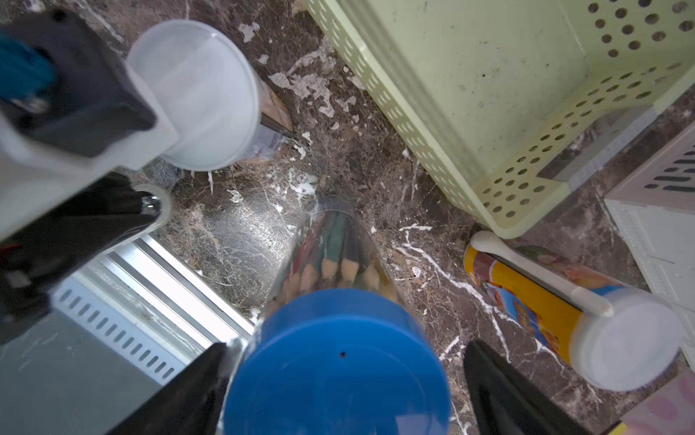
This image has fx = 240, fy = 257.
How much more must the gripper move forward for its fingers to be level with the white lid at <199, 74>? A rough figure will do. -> Around 7 centimeters.
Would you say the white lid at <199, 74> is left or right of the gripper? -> Left.
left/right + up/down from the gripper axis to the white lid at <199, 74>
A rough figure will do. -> 7 centimeters to the left, 9 centimeters up.
